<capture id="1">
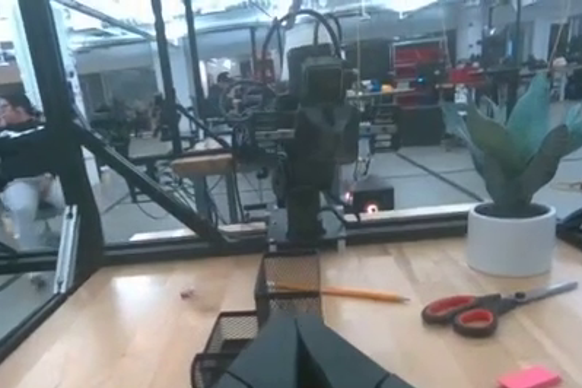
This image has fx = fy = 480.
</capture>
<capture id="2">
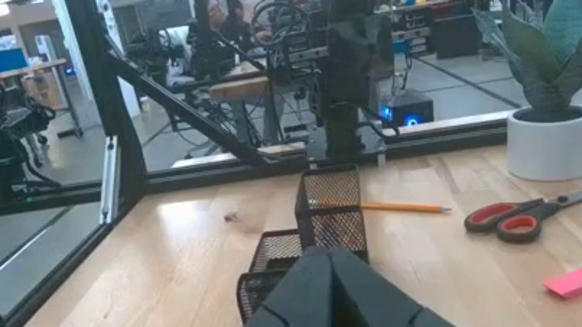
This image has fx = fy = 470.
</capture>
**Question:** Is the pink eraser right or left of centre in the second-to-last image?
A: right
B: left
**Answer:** A: right

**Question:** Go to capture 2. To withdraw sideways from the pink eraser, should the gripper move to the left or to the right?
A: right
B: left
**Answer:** B: left

